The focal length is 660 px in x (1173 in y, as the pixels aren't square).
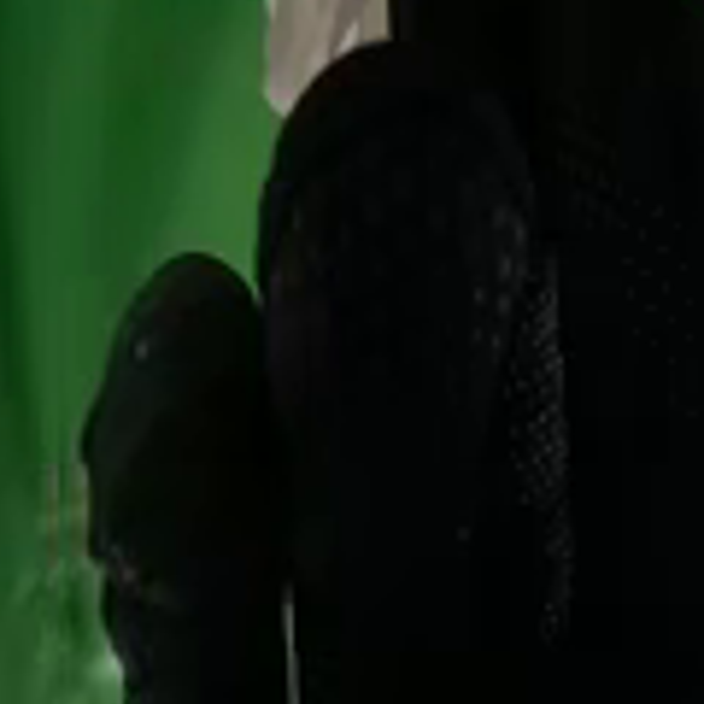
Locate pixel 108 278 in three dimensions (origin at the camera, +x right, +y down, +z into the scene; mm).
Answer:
(-418, -72, 1222)

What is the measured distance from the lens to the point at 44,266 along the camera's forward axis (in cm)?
126.6

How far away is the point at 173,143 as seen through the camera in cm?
113.5

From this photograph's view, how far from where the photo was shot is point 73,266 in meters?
1.243

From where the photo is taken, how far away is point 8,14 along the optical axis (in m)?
1.216

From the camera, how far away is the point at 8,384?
132.8cm

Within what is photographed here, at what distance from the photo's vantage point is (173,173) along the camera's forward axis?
3.751ft

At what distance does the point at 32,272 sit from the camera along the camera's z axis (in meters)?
1.276

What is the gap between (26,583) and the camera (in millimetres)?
1359

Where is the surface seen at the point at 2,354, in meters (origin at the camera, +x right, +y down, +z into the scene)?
(-0.640, 0.003, 1.321)

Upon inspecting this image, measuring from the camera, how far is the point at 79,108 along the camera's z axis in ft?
3.923

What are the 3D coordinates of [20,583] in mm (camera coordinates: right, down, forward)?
(-629, 251, 1360)
